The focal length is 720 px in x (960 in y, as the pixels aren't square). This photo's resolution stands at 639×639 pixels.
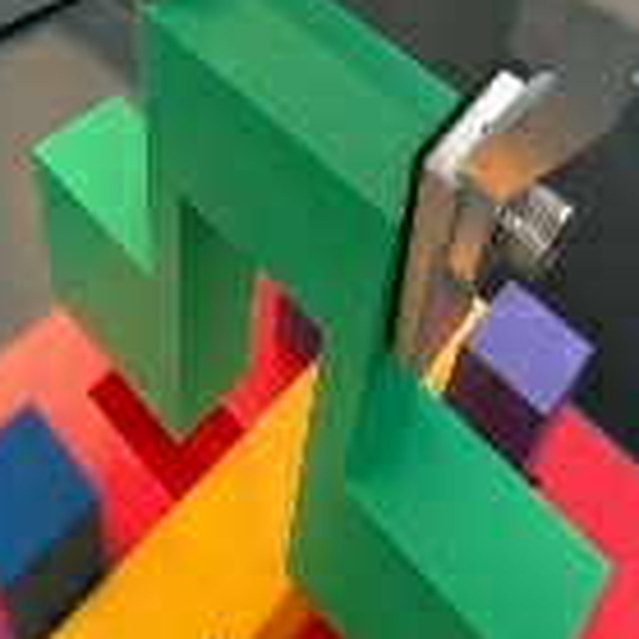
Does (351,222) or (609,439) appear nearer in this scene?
(351,222)

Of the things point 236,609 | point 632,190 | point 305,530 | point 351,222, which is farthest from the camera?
point 632,190

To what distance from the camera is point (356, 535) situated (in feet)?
0.50

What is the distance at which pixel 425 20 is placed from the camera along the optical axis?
1.194 ft

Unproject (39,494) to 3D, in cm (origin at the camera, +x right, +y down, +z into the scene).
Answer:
(-6.9, 3.2, 17.0)

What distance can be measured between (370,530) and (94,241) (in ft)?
0.30

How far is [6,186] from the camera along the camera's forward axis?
15.02 inches

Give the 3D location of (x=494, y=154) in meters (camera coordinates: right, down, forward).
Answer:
(0.023, -0.017, 0.099)

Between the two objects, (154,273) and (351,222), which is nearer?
(351,222)

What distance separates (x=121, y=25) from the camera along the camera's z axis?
0.48m

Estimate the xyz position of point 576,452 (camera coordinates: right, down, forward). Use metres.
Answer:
(0.096, 0.038, 0.275)

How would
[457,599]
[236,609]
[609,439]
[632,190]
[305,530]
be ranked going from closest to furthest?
[457,599] < [305,530] < [236,609] < [632,190] < [609,439]

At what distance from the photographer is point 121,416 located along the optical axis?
274 mm

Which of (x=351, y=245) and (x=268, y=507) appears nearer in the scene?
(x=351, y=245)

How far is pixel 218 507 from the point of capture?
20.7 centimetres

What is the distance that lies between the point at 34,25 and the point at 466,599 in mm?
434

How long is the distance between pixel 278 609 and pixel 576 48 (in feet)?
0.47

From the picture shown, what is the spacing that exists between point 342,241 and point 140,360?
0.09 m

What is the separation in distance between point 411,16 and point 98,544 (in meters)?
0.26

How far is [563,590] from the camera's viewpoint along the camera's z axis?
14.3cm

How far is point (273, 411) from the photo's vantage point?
228 mm

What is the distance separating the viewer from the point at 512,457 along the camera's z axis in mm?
225

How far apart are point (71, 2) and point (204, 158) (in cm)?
40.8
